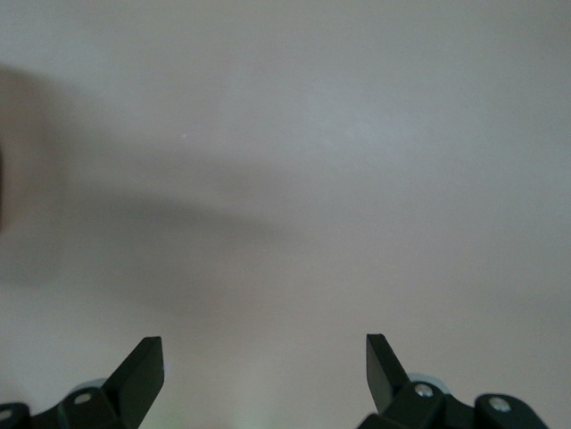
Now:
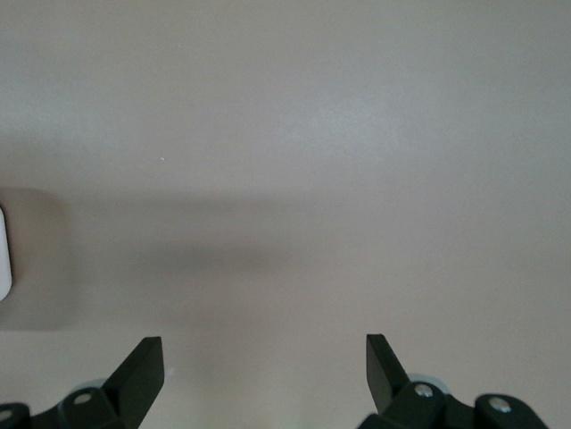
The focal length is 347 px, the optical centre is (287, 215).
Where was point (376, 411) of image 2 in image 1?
on the gripper
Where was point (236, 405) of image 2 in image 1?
[206, 396]
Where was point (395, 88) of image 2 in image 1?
[441, 118]
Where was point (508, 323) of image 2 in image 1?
[489, 370]
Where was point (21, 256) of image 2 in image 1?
[11, 202]
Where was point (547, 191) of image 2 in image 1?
[559, 253]
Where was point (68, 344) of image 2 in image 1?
[43, 303]
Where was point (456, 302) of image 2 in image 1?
[446, 340]
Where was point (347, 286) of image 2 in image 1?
[345, 303]
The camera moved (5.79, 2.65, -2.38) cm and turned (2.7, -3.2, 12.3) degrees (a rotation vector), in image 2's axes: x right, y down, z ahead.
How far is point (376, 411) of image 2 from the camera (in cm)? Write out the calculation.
Same point in image 1: it moves with the camera, so can't triangulate
Depth ≈ 62.3 cm
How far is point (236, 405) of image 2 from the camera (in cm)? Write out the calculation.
Same point in image 1: (206, 396)
Lens distortion: small
Corrected for the turn = (206, 396) rotated by (-2.7, 3.2, -12.3) degrees = (267, 427)
Shift in x = 267 - 236 = 31 px
Pixels from centre = 267 - 287 = -20 px
Depth = (focal length × move right - pixels from centre × move ahead) / shift = (347 × 5.79 - (-20) × (-2.38)) / 31 = (2009.13 - 47.6) / 31 = 1961.53 / 31 = 63.3 cm
